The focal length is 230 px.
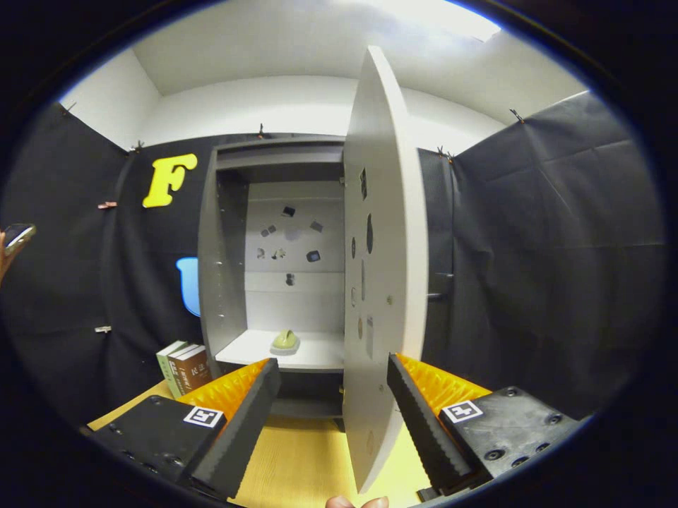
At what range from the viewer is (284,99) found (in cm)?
107.2

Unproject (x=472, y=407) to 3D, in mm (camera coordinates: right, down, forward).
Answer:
(57, 72, 63)

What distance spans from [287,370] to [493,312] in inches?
41.01

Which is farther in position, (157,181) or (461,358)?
(461,358)

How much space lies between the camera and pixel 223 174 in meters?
0.57

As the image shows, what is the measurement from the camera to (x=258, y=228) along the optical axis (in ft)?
2.51

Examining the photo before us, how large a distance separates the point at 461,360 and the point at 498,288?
56.5 centimetres

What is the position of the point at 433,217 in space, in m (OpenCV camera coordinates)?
(0.556, -0.249, 1.275)

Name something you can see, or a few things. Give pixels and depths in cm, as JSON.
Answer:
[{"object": "tall grey cabinet", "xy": [272, 268], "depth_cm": 75.5}]

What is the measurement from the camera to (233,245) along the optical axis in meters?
0.66

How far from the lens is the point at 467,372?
1.03 meters

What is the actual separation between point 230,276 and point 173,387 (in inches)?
19.17

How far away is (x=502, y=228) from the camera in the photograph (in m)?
0.94

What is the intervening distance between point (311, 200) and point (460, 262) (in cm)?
96.9

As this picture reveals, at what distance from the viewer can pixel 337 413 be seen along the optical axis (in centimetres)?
48.1

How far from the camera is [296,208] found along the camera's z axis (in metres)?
0.78

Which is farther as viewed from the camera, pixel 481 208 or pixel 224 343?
pixel 481 208

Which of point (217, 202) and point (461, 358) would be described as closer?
point (217, 202)
